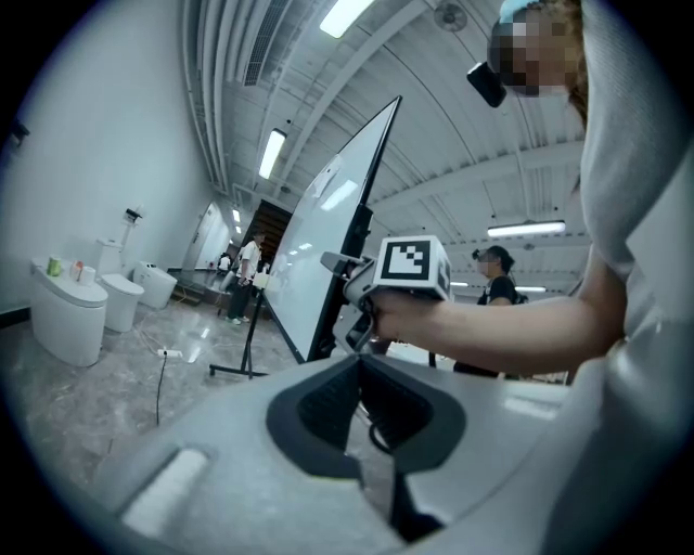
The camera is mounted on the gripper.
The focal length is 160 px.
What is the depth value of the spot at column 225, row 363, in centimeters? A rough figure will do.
About 123 centimeters.

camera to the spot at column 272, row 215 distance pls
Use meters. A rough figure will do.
About 3.89 meters.

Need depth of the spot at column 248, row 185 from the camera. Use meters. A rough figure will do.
About 3.19 meters.

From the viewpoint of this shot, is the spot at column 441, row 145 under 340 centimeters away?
Yep.

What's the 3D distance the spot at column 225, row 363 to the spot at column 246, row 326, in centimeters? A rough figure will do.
About 132 centimeters.

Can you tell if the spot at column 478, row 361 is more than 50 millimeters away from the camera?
Yep.

